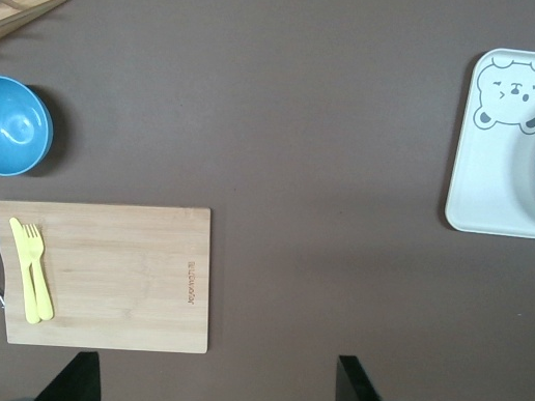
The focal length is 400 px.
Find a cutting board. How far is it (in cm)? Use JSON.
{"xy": [116, 274], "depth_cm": 63.1}
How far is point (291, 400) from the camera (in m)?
0.684
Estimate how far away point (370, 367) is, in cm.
67.1
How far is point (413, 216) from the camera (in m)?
0.623
